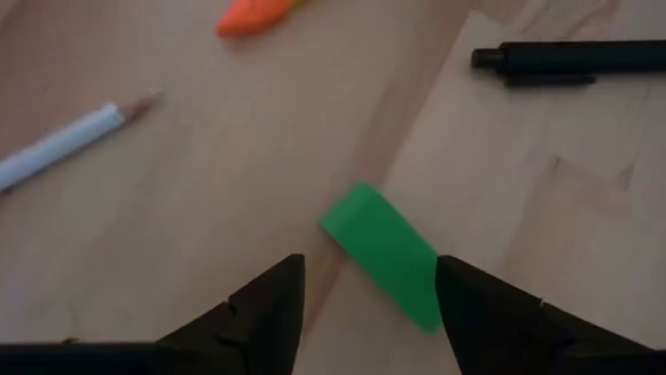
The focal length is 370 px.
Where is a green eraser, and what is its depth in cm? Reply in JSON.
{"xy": [388, 255], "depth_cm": 12.2}
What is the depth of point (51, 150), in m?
0.120
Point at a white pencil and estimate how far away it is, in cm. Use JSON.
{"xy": [52, 146], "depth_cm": 12.0}
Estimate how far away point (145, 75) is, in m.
0.125
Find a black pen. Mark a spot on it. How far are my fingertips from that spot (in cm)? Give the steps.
Where the fingertips would meet: at (375, 274), depth ≈ 11.0 cm
Black pen: at (598, 57), depth ≈ 13.1 cm
Forward = object depth − fingertip depth = 13.1 − 11.0 = 2.1 cm
Right of the fingertips ≈ 8.2 cm
Down from the fingertips ≈ -7.3 cm
Total distance = √(forward² + right² + down²) = √(2.1² + 8.2² + (-7.3)²) = 11.2 cm
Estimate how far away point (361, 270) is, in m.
0.125
